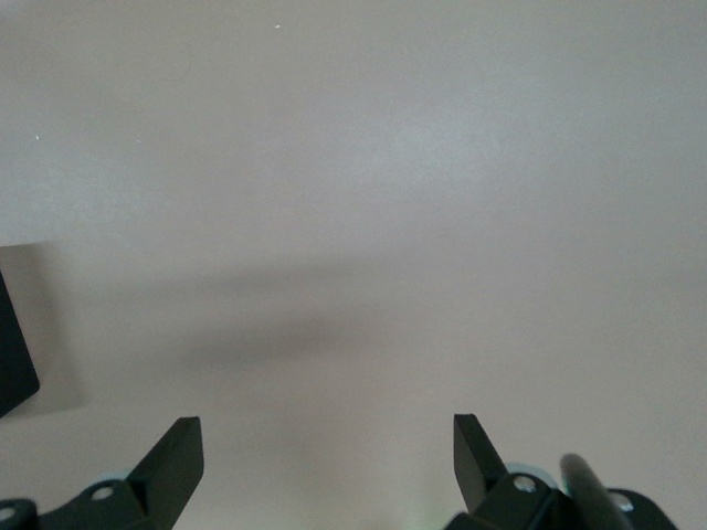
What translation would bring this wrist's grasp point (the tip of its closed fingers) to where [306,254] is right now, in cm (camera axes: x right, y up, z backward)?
(-5.8, 7.7, -43.0)

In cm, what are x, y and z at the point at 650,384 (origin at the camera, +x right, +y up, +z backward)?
(42.4, -17.0, -61.1)

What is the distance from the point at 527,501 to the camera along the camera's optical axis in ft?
0.320

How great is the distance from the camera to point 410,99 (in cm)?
56.0

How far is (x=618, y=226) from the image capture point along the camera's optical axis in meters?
0.577

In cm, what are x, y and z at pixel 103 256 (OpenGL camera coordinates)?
(-35.9, 1.4, -60.3)

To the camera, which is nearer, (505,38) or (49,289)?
(505,38)

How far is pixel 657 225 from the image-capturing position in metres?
0.576

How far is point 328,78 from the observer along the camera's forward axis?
1.833 feet

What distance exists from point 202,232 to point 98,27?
298 mm

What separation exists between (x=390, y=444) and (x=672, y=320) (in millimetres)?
438

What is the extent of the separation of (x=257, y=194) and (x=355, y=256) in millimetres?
157

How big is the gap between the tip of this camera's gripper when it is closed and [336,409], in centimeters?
48.9

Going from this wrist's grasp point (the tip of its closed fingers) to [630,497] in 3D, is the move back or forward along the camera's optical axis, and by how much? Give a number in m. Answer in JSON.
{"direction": "back", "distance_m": 0.069}

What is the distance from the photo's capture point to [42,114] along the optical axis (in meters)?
0.575

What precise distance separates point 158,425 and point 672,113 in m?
0.840

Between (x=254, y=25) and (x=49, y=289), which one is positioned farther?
(x=49, y=289)

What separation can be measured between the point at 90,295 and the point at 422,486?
1.860 feet

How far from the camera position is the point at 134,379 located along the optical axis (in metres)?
0.630

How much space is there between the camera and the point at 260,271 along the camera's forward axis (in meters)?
0.599

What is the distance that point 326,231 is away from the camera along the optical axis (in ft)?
1.931

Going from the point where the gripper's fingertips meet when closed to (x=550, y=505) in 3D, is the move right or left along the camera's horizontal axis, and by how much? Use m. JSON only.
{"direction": "right", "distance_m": 0.055}

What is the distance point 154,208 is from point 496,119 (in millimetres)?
480

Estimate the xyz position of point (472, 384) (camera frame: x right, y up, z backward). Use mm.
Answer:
(168, -171, -617)

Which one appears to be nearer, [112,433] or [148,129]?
[148,129]
